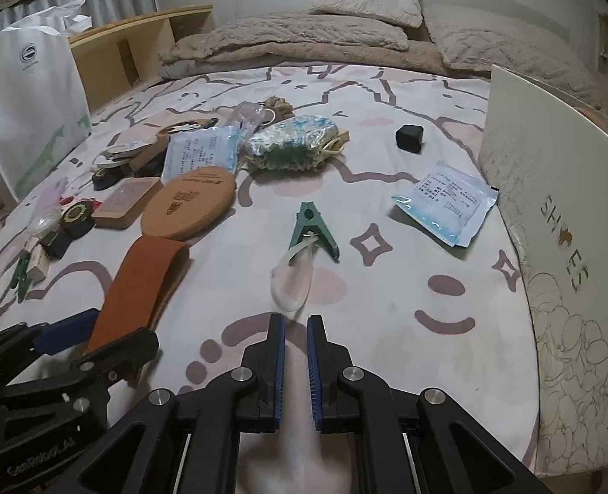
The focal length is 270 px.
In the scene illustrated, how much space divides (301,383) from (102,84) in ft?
4.007

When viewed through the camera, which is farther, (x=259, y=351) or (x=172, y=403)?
(x=259, y=351)

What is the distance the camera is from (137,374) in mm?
114

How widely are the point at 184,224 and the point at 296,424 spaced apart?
162mm

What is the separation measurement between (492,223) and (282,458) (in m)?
0.214

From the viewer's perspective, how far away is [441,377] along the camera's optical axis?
0.347 feet

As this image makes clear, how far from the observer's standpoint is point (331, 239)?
16.9cm

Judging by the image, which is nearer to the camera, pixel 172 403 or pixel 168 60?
pixel 172 403

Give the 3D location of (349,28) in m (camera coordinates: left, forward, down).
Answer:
(-0.140, 0.584, -0.650)

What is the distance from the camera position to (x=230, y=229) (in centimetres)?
19.7

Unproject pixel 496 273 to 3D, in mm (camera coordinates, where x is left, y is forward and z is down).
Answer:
(-127, 141, 17)

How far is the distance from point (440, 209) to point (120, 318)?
0.230 metres

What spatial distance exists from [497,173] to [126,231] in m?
0.354

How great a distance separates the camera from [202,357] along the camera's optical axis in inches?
4.99

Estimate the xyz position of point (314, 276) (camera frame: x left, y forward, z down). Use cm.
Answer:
(-0.6, 15.8, 1.8)

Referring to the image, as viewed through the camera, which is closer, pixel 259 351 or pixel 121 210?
pixel 259 351

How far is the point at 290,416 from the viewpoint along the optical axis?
102 millimetres

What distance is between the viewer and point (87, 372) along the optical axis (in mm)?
70

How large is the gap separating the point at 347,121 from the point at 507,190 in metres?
0.219

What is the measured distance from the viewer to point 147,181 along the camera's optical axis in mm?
255

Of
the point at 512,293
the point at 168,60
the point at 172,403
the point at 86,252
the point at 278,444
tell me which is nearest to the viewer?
the point at 172,403

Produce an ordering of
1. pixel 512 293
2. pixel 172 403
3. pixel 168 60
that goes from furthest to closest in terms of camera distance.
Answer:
1. pixel 168 60
2. pixel 512 293
3. pixel 172 403

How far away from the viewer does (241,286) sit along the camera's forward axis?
159 millimetres
